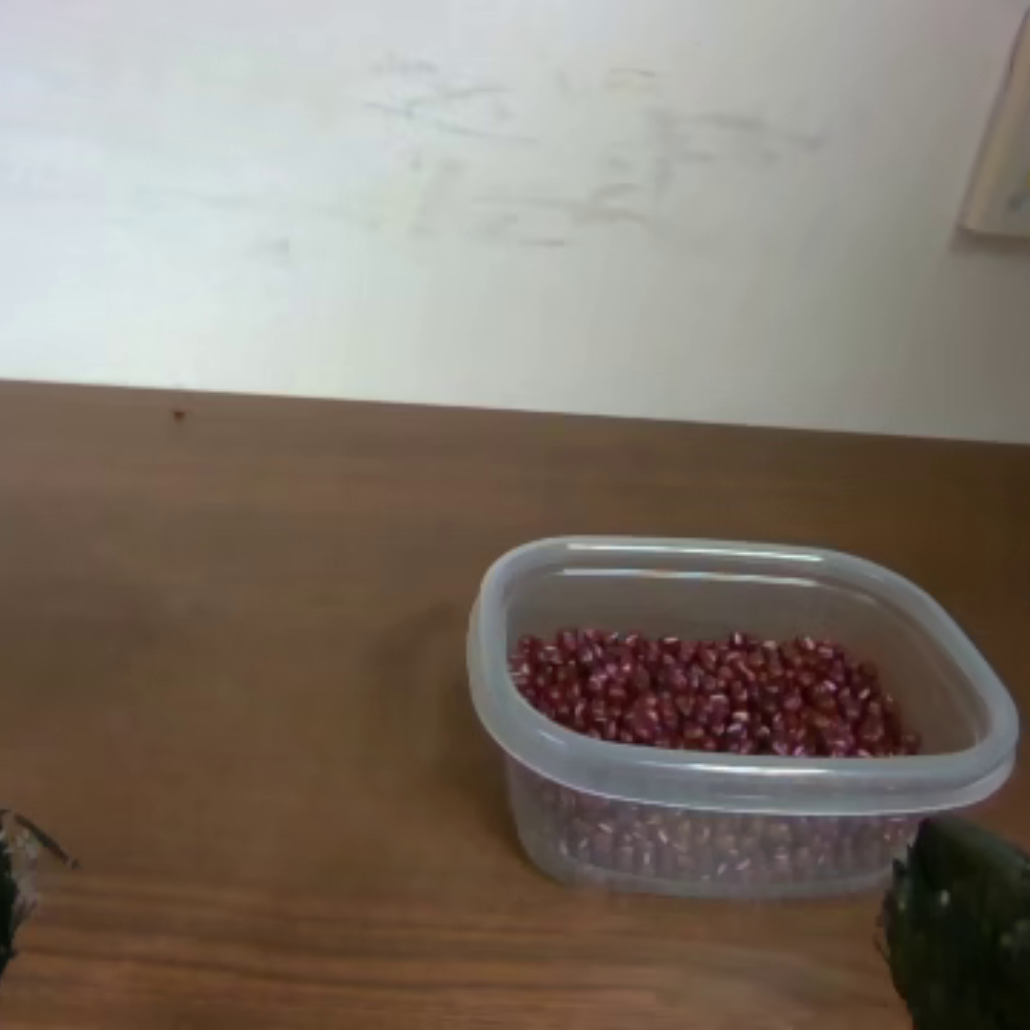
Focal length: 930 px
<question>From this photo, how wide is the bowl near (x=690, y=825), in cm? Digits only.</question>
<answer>15.6</answer>
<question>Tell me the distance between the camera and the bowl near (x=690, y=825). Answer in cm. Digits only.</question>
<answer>26.5</answer>
